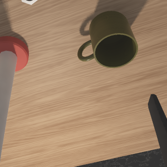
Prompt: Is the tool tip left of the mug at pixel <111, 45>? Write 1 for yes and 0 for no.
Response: 1

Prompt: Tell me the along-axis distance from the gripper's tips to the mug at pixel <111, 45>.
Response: About 35.0 cm.

